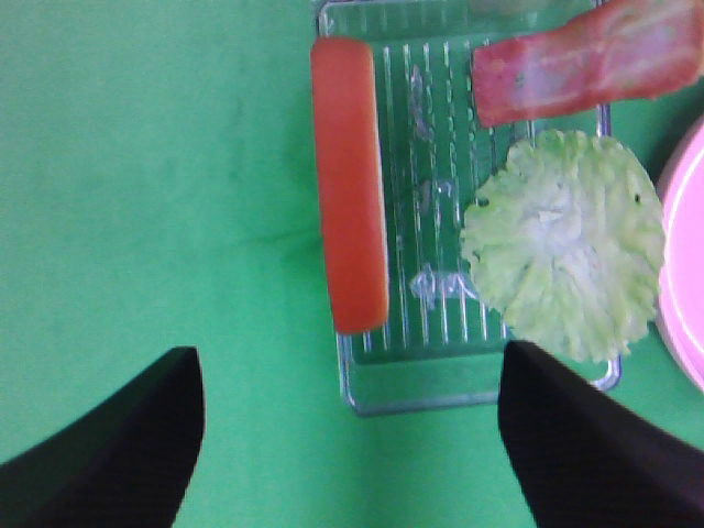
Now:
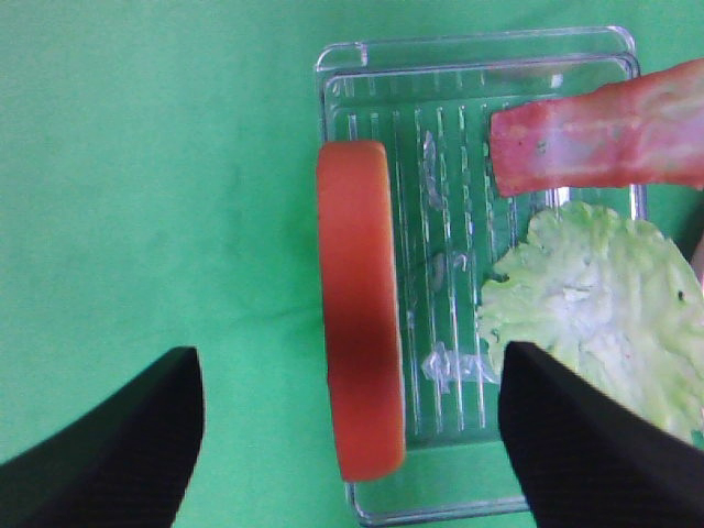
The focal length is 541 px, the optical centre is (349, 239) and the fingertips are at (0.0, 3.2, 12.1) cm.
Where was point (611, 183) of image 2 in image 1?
[580, 107]
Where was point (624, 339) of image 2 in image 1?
[591, 251]
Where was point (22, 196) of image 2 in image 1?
[41, 126]
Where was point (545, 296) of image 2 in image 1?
[522, 219]
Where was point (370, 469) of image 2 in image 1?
[361, 320]
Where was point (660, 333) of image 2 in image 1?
[621, 238]
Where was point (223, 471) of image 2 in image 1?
[230, 381]
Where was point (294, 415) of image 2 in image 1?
[293, 329]
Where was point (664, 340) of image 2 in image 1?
[624, 243]
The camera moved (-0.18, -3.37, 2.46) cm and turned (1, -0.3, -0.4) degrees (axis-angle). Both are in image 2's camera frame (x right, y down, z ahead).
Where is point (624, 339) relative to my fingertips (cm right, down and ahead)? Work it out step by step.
Same point in image 1: (591, 251)
Lens distortion: small
Corrected for the turn = (591, 251) rotated by (-1, 0.3, 0.4) degrees = (594, 262)
Parallax in y = 262 − 339 = -77 px
Pixels from centre = 262 − 239 = 23 px
Depth = (focal length × move down − pixels from centre × move ahead) ÷ parallax = (541 × (-3.37) − 23 × 2.46) ÷ (-77) = (-1823.17 − 56.58) ÷ (-77) = -1879.75 ÷ (-77) = 24.4 cm
Right of the camera ≈ 12.2 cm
Down from the camera ≈ 4.4 cm
Offset = (right, down, depth) − fingertips = (12.2, 4.4, 24.4) − (0.0, 3.2, 12.1) = (12.2, 1.2, 12.3) cm
Between the fingers? no
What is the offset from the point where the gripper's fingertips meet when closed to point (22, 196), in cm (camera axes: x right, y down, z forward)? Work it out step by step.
Same point in image 1: (41, 126)
Lens distortion: small
Corrected for the turn = (41, 126) rotated by (-1, 0.3, 0.4) degrees = (47, 134)
Parallax in y = 134 − 196 = -62 px
Pixels from centre = 134 − 239 = -105 px
Depth = (focal length × move down − pixels from centre × move ahead) ÷ parallax = (541 × (-3.37) − (-105) × 2.46) ÷ (-62) = (-1823.17 − (-258.3)) ÷ (-62) = -1564.87 ÷ (-62) = 25.2 cm
Right of the camera ≈ -15.0 cm
Down from the camera ≈ -2.0 cm
Offset = (right, down, depth) − fingertips = (-15.0, -2.0, 25.2) − (0.0, 3.2, 12.1) = (-15.0, -5.2, 13.1) cm
Between the fingers? no
